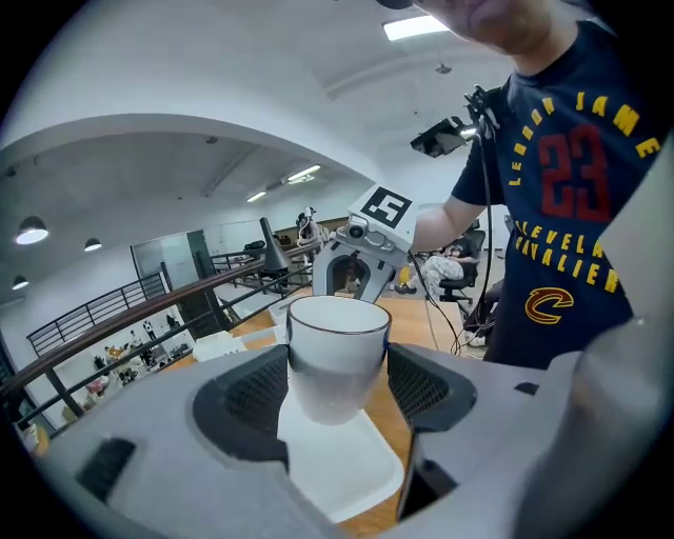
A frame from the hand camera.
* **camera range to pixel 354,152:** 8.8 ft
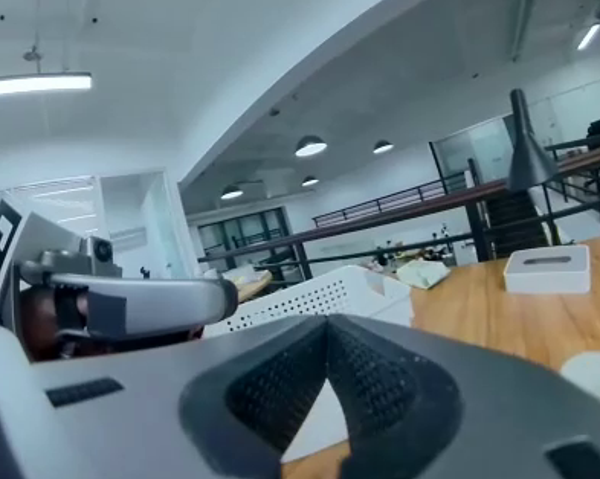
* **camera range to pixel 203,135:** 7.9 ft
